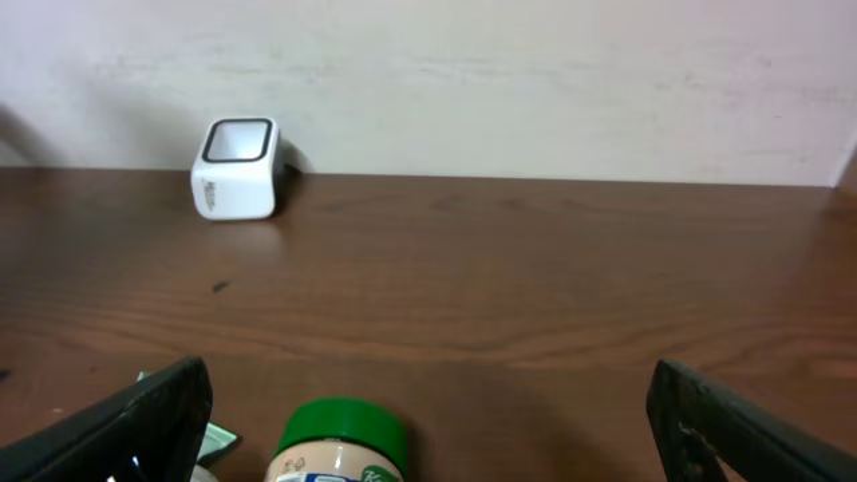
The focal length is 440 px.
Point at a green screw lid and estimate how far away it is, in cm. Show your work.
Position in the image: (346, 419)
Edges: (288, 422), (406, 441)
Size in pixels = √((406 - 288)² + (441 - 422)²) = 120 px
True size ≈ 5.9 cm
Distance = focal length × true size / size in pixels = 440 × 5.9 / 120 = 21.6 cm
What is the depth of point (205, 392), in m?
0.094
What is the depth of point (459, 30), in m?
0.528
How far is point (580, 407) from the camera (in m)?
0.290
